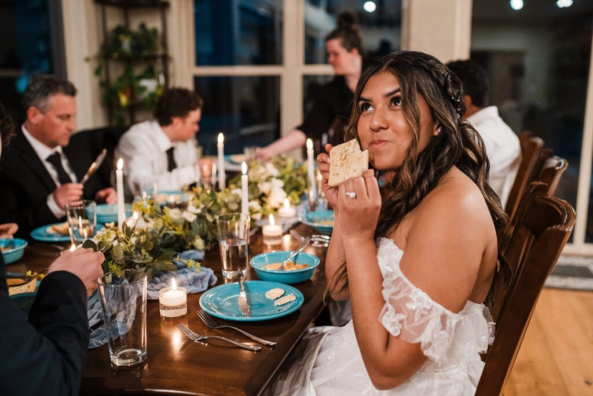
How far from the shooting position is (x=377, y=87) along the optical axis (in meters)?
1.24

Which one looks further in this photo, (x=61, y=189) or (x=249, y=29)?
(x=249, y=29)

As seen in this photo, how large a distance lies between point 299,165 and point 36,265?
68.0 inches

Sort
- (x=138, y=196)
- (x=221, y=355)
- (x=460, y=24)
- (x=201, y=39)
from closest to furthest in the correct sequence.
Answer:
(x=221, y=355) < (x=138, y=196) < (x=460, y=24) < (x=201, y=39)

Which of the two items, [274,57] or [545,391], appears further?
[274,57]

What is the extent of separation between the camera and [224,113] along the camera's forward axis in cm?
503

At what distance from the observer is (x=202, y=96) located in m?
5.01

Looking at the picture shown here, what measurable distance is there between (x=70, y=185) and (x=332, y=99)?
2112mm

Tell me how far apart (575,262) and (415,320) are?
11.8 feet

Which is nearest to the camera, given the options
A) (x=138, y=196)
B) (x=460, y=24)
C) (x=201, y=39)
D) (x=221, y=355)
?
(x=221, y=355)

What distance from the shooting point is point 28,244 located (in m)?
1.92

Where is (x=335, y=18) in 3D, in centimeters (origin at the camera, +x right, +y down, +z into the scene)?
(34, -159, 460)

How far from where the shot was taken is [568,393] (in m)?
2.29

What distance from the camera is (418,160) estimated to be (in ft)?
4.10

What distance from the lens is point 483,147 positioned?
4.23 feet

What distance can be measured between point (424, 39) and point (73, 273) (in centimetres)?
376

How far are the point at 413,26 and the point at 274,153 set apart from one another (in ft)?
5.46

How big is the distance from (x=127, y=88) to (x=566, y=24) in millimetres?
3685

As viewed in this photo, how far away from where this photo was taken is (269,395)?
1.25 meters

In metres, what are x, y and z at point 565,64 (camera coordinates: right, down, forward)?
(2.16, -1.07, 4.16)

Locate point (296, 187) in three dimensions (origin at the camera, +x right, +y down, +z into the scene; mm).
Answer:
(1, -53, 2643)

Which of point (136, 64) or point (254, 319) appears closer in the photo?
point (254, 319)

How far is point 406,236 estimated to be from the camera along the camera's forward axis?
1.21 m
